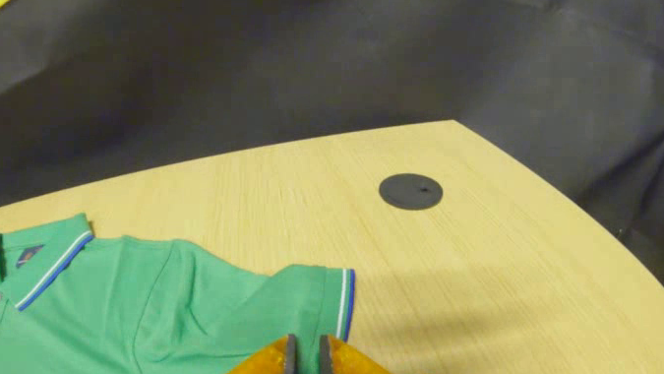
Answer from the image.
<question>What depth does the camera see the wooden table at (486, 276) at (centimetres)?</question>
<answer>16.9 centimetres</answer>
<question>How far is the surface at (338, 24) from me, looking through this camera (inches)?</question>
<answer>12.2 inches</answer>
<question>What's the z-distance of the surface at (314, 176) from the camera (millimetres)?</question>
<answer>290 millimetres</answer>
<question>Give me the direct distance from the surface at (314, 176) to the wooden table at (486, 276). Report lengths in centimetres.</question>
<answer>17.9 centimetres</answer>
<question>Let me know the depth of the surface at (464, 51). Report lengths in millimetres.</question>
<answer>333 millimetres</answer>
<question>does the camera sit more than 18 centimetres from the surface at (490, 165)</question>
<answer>yep</answer>
